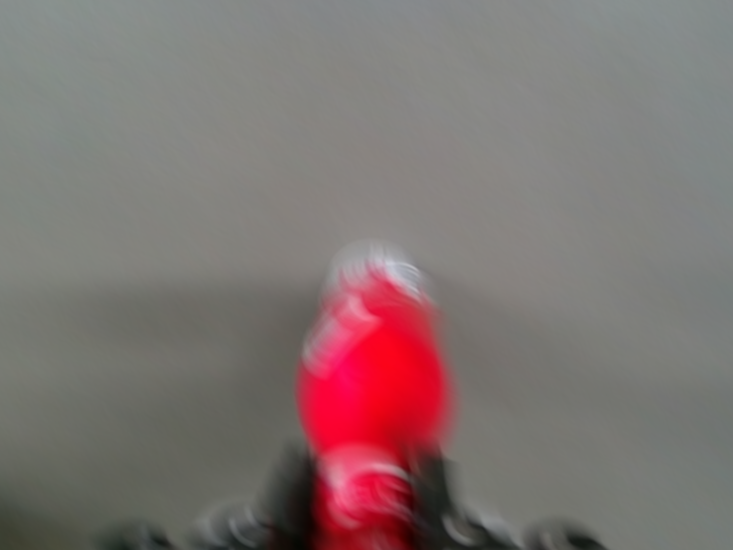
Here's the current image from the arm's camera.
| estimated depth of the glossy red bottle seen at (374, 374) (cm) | 16.6 |
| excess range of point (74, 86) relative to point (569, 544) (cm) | 17.9 |
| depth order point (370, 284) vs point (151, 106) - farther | point (151, 106) |
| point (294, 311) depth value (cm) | 30.3 |
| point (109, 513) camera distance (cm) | 33.4 |
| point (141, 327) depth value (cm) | 30.7 |
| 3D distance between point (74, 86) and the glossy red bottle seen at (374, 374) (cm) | 21.3 |
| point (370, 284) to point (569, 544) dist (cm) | 14.2 |
